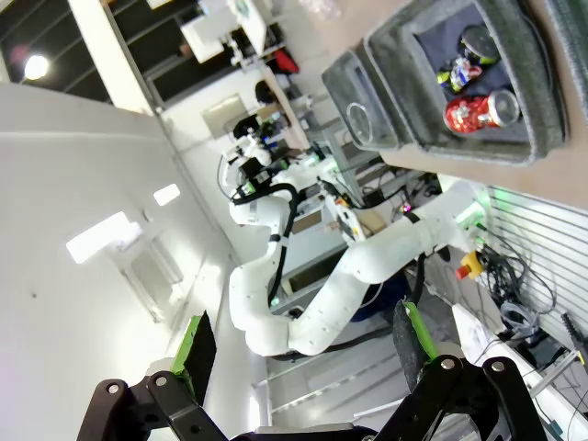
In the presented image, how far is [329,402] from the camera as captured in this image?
10.928 ft

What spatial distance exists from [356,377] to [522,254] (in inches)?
129.46

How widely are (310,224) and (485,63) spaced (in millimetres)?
2801

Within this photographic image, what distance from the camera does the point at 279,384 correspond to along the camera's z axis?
12.302 ft

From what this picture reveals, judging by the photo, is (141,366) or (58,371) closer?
(58,371)

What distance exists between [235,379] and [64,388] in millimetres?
2041

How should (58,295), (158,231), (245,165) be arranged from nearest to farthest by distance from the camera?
(245,165), (58,295), (158,231)

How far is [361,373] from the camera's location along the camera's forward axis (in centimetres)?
356.5

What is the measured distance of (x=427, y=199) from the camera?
2.629 metres

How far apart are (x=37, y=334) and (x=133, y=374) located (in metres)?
0.775

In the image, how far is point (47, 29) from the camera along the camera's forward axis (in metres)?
4.257

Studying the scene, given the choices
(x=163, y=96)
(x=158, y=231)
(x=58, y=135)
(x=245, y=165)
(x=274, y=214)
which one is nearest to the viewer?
(x=245, y=165)

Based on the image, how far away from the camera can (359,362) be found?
371.5cm

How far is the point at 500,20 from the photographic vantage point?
22.9 centimetres

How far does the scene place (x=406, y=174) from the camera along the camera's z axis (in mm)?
2447

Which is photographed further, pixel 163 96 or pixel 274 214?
pixel 163 96

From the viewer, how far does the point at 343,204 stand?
244.0 cm

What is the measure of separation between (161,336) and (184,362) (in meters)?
2.777

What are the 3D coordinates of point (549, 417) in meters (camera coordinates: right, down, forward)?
(0.658, 0.484, 0.569)

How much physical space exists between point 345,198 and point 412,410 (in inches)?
91.92

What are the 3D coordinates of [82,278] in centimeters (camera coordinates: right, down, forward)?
(-146.8, 35.2, 201.0)

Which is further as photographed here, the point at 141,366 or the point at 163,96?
the point at 163,96

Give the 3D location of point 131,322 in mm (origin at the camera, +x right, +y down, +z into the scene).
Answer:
(-1218, 717, 2281)
